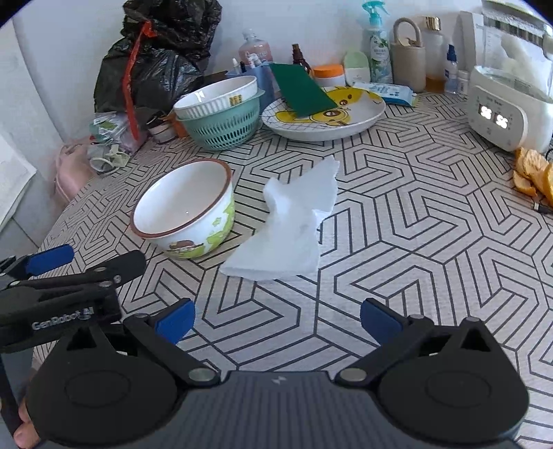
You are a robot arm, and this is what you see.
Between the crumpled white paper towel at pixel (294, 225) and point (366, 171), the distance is 12 cm.
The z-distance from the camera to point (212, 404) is 4 cm.
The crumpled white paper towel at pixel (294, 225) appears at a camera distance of 25 cm.
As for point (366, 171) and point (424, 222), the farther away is point (366, 171).
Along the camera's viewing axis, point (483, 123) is 26 cm out.
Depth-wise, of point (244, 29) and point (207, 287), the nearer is point (207, 287).
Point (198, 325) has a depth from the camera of 21 cm.
